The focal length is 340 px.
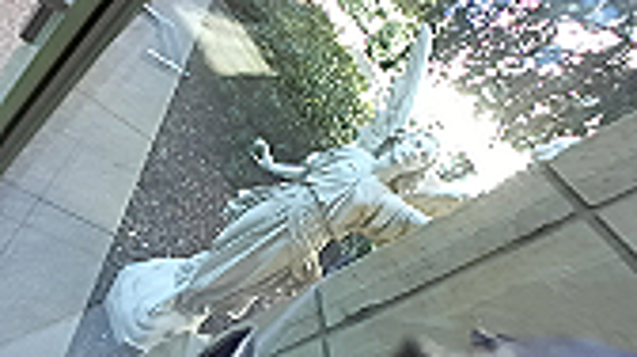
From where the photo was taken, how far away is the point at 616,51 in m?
0.36

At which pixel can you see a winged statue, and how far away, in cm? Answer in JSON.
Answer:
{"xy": [305, 210], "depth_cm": 101.1}

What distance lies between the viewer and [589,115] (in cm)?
38.4

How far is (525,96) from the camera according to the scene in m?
0.41

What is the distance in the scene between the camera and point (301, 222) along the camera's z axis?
1010mm

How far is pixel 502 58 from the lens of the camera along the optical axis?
424 millimetres

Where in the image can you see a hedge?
[312,85]

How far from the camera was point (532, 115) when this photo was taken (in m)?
0.41

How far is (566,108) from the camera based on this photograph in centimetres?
39.6
